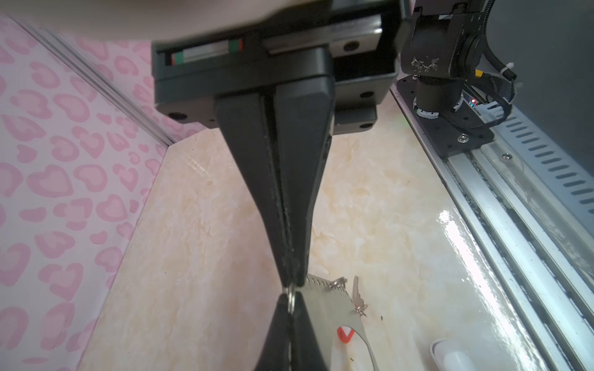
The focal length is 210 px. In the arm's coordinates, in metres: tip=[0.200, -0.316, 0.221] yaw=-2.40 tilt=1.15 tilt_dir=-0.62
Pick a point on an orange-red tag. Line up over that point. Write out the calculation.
Orange-red tag: at (343, 335)
Where the gripper would land: (360, 333)
Error right in the image ≈ -0.021 m
Error up in the image ≈ -0.001 m
Image right, in the arm's axes = (cos(yaw), sin(yaw)) = (cos(-2.40), sin(-2.40)) = (-0.737, -0.675)
Image up, in the arm's axes = (-sin(yaw), cos(yaw)) = (0.675, -0.737)
Move = error right · image right + error up · image up = -0.021 · (-0.737, -0.675) + (-0.001) · (0.675, -0.737) = (0.015, 0.015) m
Target = tip + move = (0.200, -0.316) + (0.015, 0.015) = (0.215, -0.301) m
Length of the move = √(0.015² + 0.015²) = 0.021 m
Lined up before the move (within 0.02 m)? 0.021 ≥ 0.02, so no
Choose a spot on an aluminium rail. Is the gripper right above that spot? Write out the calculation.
Aluminium rail: at (501, 225)
Where the gripper would land: (360, 333)
Error right in the image ≈ 0.184 m
Error up in the image ≈ 0.096 m
Image right, in the arm's axes = (cos(yaw), sin(yaw)) = (cos(-2.40), sin(-2.40)) = (-0.737, -0.675)
Image up, in the arm's axes = (-sin(yaw), cos(yaw)) = (0.675, -0.737)
Move = error right · image right + error up · image up = 0.184 · (-0.737, -0.675) + 0.096 · (0.675, -0.737) = (-0.071, -0.195) m
Target = tip + move = (0.200, -0.316) + (-0.071, -0.195) = (0.129, -0.511) m
Length of the move = √((-0.071)² + (-0.195)²) = 0.208 m
Lined up (within 0.02 m)? 0.208 ≥ 0.02, so no
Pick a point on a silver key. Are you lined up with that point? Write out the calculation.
Silver key: at (356, 292)
Where the gripper would land: (360, 333)
Error right in the image ≈ 0.002 m
Error up in the image ≈ 0.043 m
Image right, in the arm's axes = (cos(yaw), sin(yaw)) = (cos(-2.40), sin(-2.40)) = (-0.737, -0.675)
Image up, in the arm's axes = (-sin(yaw), cos(yaw)) = (0.675, -0.737)
Move = error right · image right + error up · image up = 0.002 · (-0.737, -0.675) + 0.043 · (0.675, -0.737) = (0.028, -0.033) m
Target = tip + move = (0.200, -0.316) + (0.028, -0.033) = (0.228, -0.349) m
Length of the move = √(0.028² + (-0.033)²) = 0.043 m
Lined up (within 0.02 m)? 0.043 ≥ 0.02, so no
